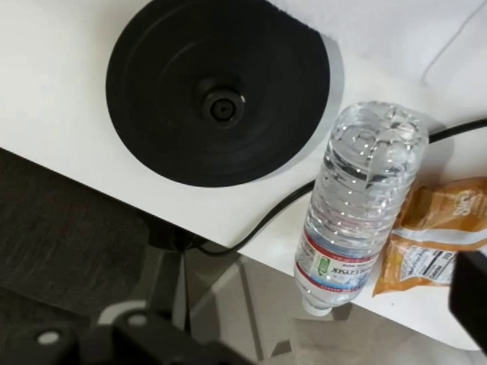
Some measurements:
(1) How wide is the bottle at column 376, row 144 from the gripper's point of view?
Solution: ~0.061 meters
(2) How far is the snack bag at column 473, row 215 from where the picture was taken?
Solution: ~0.398 meters
